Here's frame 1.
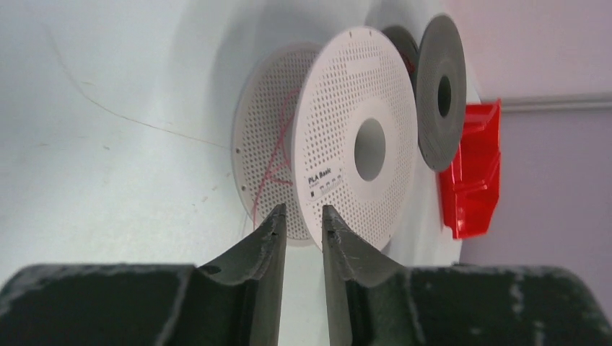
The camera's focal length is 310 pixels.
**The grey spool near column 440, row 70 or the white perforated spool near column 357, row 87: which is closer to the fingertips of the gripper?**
white perforated spool

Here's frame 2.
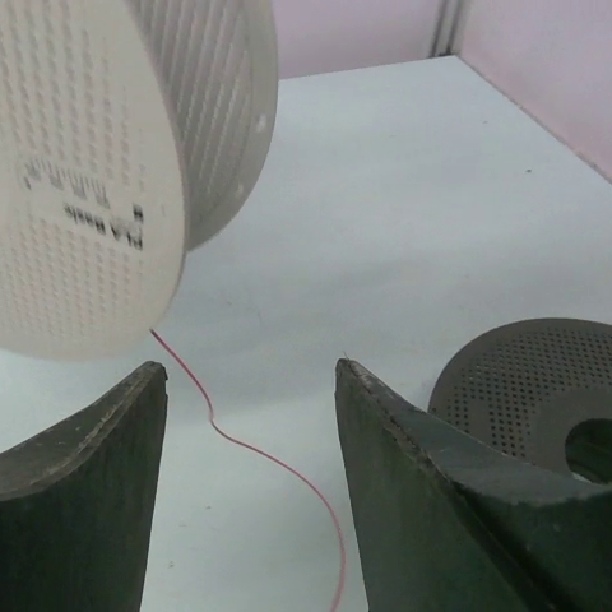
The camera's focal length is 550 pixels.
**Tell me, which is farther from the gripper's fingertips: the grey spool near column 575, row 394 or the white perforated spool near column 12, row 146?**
grey spool

